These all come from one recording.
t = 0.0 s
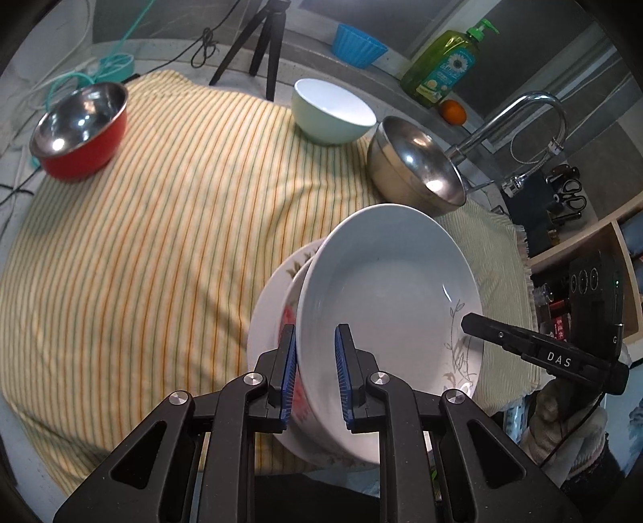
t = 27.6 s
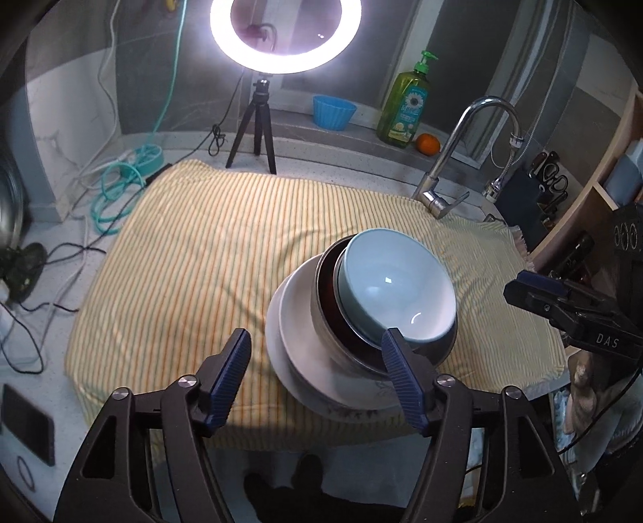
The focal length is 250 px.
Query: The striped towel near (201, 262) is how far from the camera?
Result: 30.2 centimetres.
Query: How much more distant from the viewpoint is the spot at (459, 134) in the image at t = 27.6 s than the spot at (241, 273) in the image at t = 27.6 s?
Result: Approximately 7.2 centimetres.
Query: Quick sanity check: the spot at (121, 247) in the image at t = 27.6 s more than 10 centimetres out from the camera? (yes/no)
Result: yes
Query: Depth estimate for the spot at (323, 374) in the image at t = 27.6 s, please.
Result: The depth is 19.7 centimetres.
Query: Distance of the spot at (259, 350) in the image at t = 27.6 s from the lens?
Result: Around 25.1 centimetres.
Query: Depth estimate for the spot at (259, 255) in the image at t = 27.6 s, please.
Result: It's 32.5 centimetres away.
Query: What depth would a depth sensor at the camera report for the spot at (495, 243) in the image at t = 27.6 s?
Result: I'd say 49.8 centimetres.
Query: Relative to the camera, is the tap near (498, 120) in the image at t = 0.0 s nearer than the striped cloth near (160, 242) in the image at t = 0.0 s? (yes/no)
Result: no
